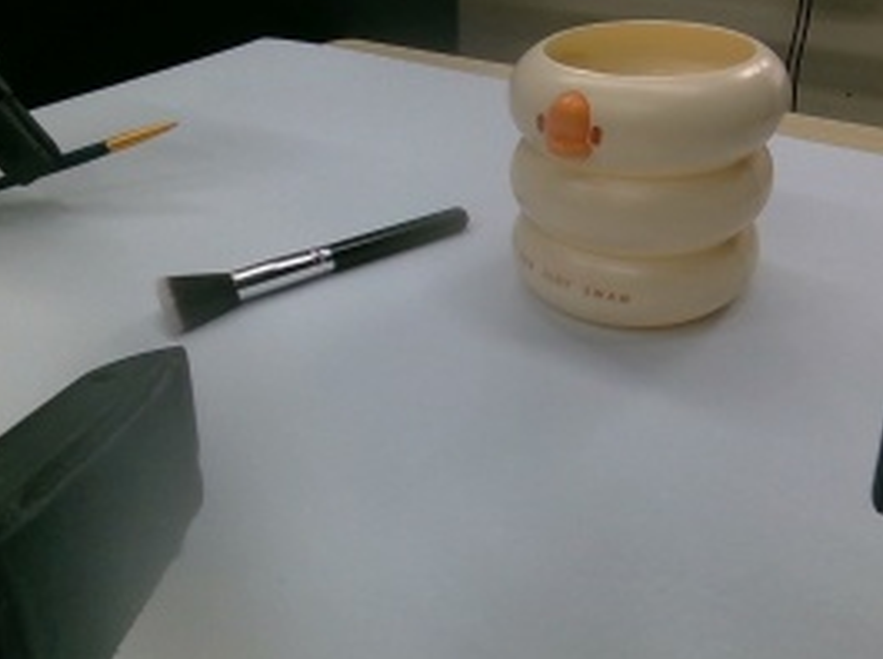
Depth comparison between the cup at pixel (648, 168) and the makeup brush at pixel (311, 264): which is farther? makeup brush
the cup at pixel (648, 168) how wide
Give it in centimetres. 9.7
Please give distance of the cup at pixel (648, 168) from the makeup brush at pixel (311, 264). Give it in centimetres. 15.9
